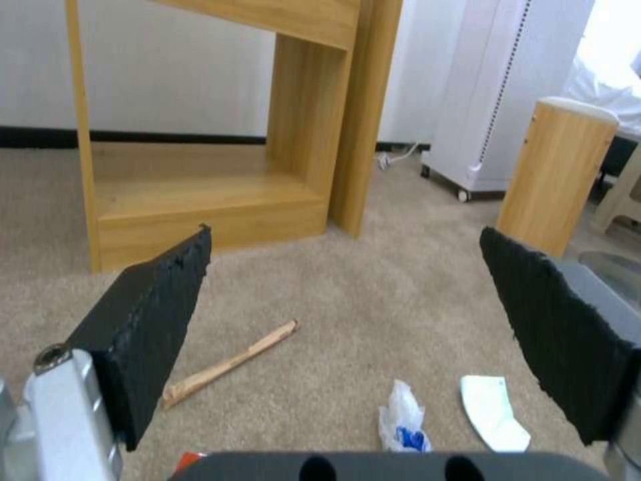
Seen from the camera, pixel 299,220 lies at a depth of 92.4 centimeters.
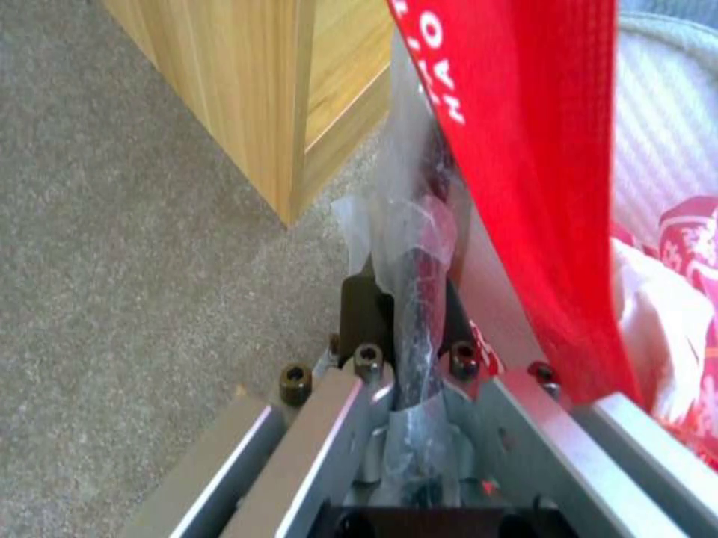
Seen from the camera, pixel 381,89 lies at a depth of 38.6 centimeters.
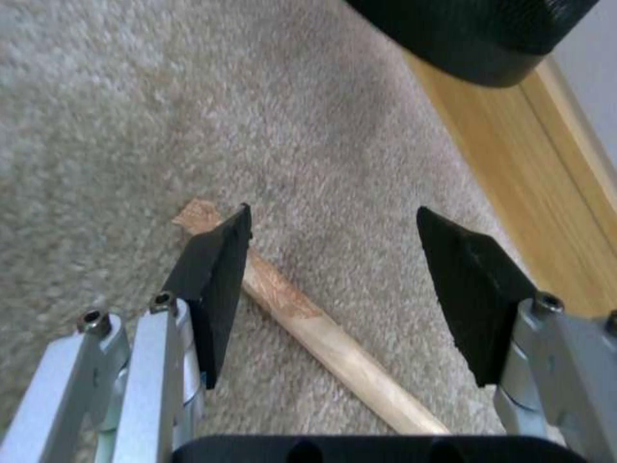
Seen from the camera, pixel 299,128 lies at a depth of 19.0 centimeters.
